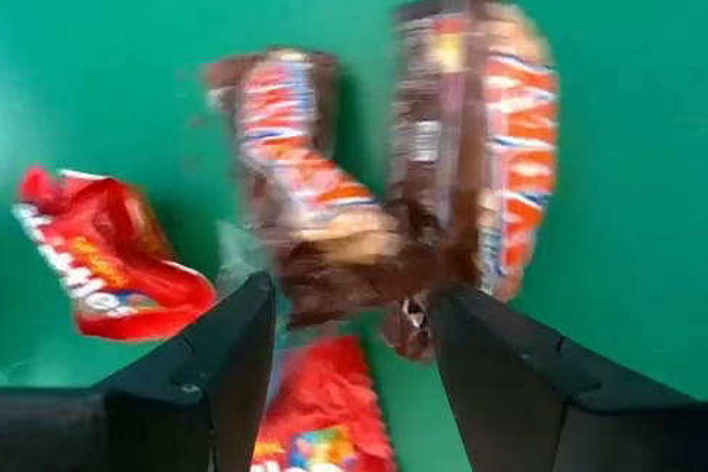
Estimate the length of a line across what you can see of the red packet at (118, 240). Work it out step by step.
Physical size ≈ 3.2 cm
Edge pixels: (62, 283), (153, 214)
Apparent size = sqrt((153 - 62)^2 + (283 - 214)^2) = 114 px
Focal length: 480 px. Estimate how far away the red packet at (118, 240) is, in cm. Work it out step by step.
Distance from the camera = focal length * physical size / apparent size = 480 * 3.2 / 114 = 13.5 cm
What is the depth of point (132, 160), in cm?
17.4
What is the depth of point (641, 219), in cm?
10.9
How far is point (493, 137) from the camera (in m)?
0.100
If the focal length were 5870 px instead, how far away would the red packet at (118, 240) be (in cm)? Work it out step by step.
Distance from the camera = focal length * physical size / apparent size = 5870 * 3.2 / 114 = 164.8 cm
